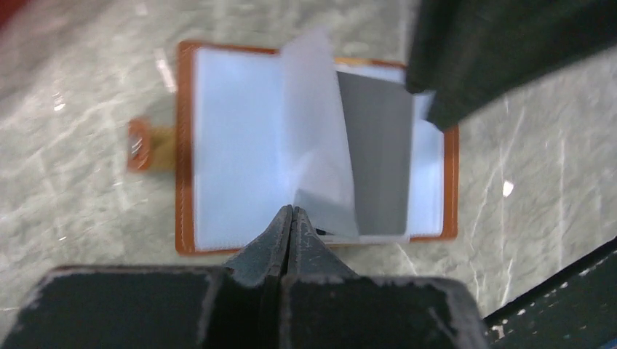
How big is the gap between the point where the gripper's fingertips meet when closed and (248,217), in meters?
0.031

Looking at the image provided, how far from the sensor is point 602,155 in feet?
0.750

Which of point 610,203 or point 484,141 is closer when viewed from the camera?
point 484,141

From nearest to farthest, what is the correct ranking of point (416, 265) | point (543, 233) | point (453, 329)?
point (453, 329) → point (416, 265) → point (543, 233)

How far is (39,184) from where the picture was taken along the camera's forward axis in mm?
141

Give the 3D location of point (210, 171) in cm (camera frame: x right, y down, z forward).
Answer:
(-4.9, -0.3, 15.9)

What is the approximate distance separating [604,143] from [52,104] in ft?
1.136

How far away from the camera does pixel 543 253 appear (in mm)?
216

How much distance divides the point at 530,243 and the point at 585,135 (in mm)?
90

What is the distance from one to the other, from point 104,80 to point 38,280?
97 mm

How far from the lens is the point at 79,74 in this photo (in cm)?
14.4

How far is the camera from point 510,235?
20.9cm

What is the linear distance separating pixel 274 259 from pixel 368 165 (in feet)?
0.343

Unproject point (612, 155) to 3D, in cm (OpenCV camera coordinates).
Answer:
(22.6, -1.5, 23.1)

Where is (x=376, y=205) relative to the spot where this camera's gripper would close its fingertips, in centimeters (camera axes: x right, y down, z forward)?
(4.5, -0.1, 2.8)

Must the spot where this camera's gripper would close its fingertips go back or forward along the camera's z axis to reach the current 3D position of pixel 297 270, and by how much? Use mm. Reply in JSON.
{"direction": "back", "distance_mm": 73}

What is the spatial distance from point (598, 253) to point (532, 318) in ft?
0.247

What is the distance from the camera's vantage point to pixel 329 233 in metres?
0.155

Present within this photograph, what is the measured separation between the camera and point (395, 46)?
0.185m

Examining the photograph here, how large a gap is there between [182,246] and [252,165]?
0.054m

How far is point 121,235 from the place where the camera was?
150 mm

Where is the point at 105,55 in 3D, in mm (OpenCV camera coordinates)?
(-96, -57, 147)

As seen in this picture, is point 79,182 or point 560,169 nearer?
point 79,182

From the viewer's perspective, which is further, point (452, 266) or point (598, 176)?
point (598, 176)

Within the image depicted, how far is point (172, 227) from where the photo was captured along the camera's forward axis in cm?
15.6

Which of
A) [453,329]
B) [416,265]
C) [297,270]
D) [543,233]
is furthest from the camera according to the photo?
[543,233]

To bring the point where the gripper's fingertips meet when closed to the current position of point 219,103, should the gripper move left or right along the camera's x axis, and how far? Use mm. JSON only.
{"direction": "left", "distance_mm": 39}
